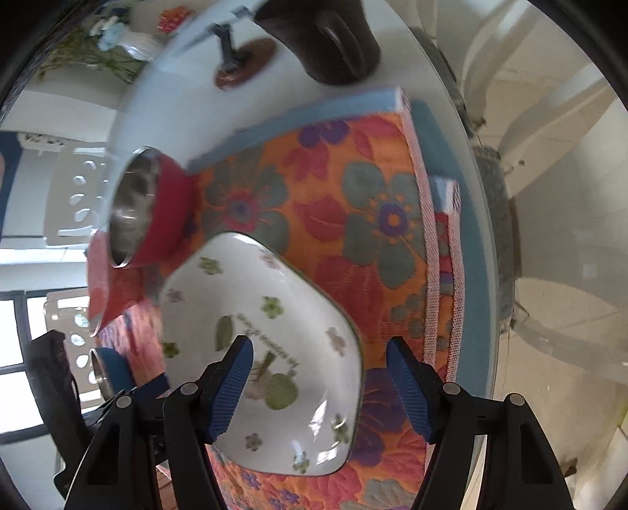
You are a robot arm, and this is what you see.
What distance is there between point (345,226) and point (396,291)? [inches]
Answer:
~2.2 inches
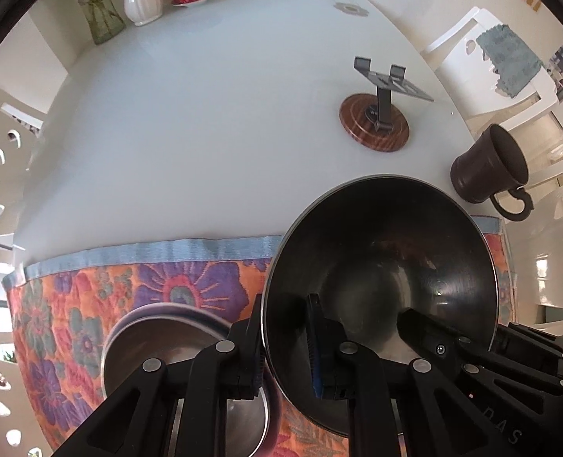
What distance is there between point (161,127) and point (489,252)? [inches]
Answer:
~13.4 inches
